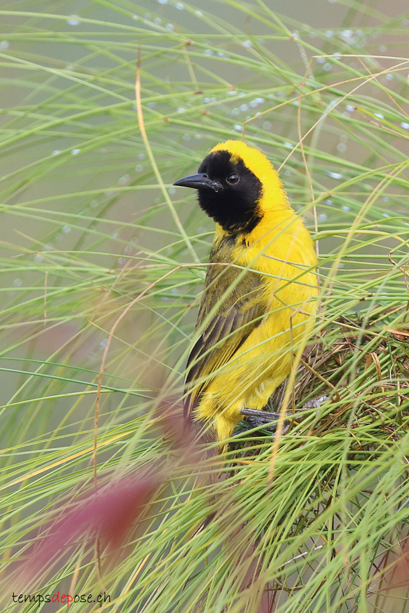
camera depth of the yellow bird at [248, 287]	31.0 centimeters
front-most of the point at [99, 517], the point at [185, 170]	the point at [99, 517]
measured depth of the point at [252, 329]	30.2 centimeters
the point at [206, 198] depth (from camera)	32.1 centimeters
straight-line distance the yellow bird at [248, 287] to the point at [206, 198]	3.8 centimeters
the point at [252, 329] distance from the point at [185, 170]	6.3 centimeters
